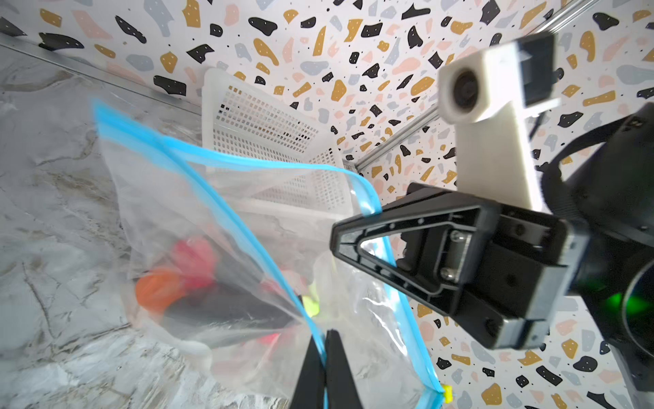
What is the distance between the spot at pixel (x=309, y=147) and the spot at pixel (x=516, y=242), measured point to point in metres? 0.596
What's the camera's distance to the spot at pixel (x=516, y=242) in metres? 0.120
Is the gap between the camera and the spot at pixel (x=86, y=365) smaller than 0.1 metres? nope
Tell me the distance from the viewpoint to the spot at pixel (x=57, y=93). (in metres) 0.341
